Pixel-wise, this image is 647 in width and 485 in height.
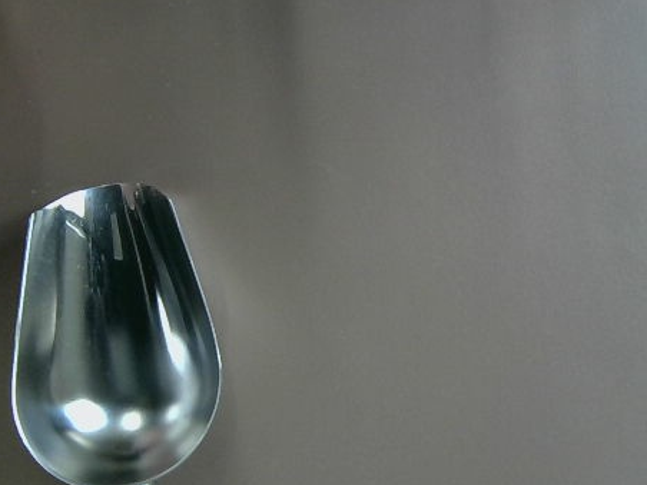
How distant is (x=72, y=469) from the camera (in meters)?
0.323

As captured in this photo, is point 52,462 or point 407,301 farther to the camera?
point 407,301

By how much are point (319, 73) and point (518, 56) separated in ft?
0.364

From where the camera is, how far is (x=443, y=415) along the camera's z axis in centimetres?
36.8

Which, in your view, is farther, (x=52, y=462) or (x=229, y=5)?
(x=229, y=5)

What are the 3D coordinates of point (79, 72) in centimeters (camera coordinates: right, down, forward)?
(-12.8, -9.0, 35.6)

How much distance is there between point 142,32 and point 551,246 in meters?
0.251

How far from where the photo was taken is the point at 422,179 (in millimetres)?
361

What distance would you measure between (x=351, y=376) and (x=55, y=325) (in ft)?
0.501

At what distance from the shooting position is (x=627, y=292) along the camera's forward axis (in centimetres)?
36.6

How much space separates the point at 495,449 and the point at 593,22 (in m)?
0.247

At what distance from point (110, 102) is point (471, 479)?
28.5 centimetres

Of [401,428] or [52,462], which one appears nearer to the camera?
[52,462]

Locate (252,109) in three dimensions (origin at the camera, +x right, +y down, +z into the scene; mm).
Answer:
(-38, -72, 358)

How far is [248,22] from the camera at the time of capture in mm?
356

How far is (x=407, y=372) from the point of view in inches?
14.43

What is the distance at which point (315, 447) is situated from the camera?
368 mm

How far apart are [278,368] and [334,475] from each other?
67 mm

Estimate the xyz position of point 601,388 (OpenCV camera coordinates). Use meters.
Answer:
(0.158, 0.083, 0.368)

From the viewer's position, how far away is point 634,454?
371 millimetres

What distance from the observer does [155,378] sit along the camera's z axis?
1.117 feet
